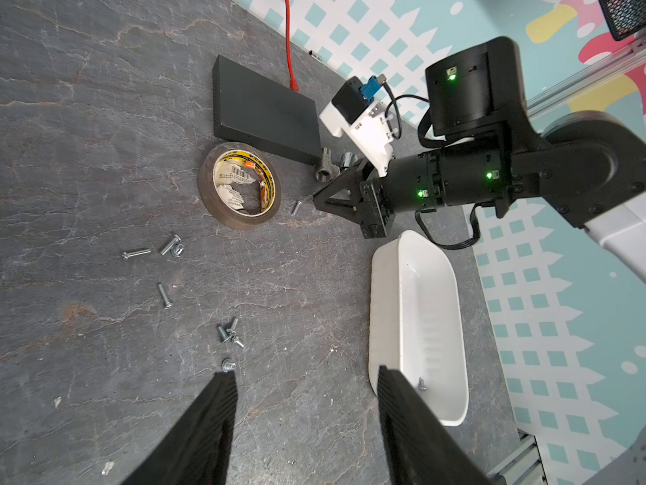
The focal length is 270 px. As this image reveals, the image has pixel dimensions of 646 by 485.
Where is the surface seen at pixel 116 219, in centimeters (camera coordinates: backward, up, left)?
(-23.4, 2.0, 19.0)

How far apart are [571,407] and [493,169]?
668mm

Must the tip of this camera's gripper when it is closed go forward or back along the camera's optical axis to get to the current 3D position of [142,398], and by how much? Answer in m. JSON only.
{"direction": "forward", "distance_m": 0.118}

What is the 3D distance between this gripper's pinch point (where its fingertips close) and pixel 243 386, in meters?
0.208

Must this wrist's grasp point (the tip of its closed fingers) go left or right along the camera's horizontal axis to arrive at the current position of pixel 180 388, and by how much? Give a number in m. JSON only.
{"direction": "left", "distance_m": 0.120}

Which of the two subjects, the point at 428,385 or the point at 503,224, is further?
the point at 503,224

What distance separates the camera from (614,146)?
0.203 metres

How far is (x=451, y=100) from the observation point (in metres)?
0.230

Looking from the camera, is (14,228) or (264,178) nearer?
(14,228)

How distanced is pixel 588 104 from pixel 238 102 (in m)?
0.818

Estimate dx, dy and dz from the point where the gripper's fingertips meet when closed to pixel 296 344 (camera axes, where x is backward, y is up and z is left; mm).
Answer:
(-226, -65, 25)

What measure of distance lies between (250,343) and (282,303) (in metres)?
0.058

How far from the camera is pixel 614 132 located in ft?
0.664

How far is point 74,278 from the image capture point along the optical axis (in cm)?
20.4

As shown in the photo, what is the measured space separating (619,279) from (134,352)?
85.6 cm

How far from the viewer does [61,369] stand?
18.7cm

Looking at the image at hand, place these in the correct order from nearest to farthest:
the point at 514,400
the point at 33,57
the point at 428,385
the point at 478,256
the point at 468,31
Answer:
the point at 33,57 → the point at 428,385 → the point at 468,31 → the point at 514,400 → the point at 478,256

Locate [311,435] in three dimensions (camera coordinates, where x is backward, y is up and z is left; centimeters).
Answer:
(-30.6, -20.1, 1.4)

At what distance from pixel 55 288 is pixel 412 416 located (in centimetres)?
26.2

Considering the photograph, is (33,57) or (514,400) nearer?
(33,57)

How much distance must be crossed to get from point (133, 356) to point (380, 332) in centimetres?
29.4

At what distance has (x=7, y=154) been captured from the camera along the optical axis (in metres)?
0.195

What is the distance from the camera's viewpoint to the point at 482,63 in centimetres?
21.6

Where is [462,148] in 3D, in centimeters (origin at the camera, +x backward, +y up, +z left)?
(-25.4, 8.0, -12.6)

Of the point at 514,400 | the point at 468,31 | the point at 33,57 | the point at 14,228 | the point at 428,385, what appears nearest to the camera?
the point at 14,228

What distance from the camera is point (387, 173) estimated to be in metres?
0.286

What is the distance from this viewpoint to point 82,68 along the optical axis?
9.62 inches
